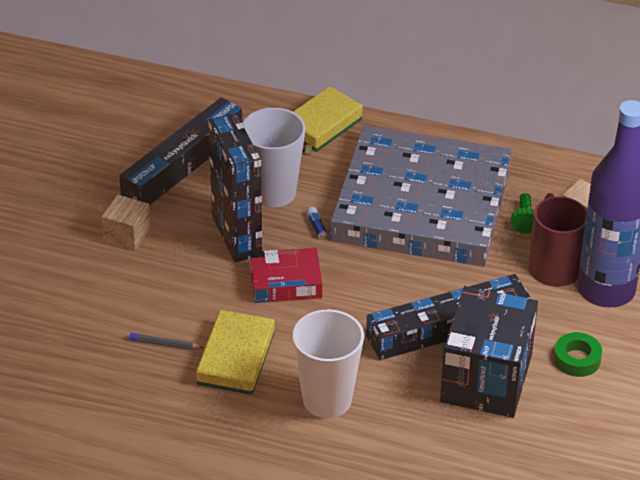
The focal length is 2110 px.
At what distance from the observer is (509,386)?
2.531 meters

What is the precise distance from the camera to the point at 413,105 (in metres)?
4.279

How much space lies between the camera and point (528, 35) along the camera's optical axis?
4.449 meters

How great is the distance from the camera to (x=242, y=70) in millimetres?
4356

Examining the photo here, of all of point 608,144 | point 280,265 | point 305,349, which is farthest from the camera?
point 608,144

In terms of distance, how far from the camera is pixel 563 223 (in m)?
2.743

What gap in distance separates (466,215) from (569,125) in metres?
1.509

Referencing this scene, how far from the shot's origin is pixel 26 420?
2558 mm

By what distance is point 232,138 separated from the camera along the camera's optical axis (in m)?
2.679

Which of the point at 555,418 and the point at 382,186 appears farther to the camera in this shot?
the point at 382,186

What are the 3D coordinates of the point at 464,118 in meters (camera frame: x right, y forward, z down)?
(0.291, 4.251, -0.245)

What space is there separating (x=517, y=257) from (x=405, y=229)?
15.3 cm

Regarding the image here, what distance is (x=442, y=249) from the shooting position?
9.031 feet

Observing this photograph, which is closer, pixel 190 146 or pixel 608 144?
pixel 190 146

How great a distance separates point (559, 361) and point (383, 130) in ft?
1.511

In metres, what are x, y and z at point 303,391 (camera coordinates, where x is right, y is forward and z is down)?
(-0.020, 2.553, 0.183)

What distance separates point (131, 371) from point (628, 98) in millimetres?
1944
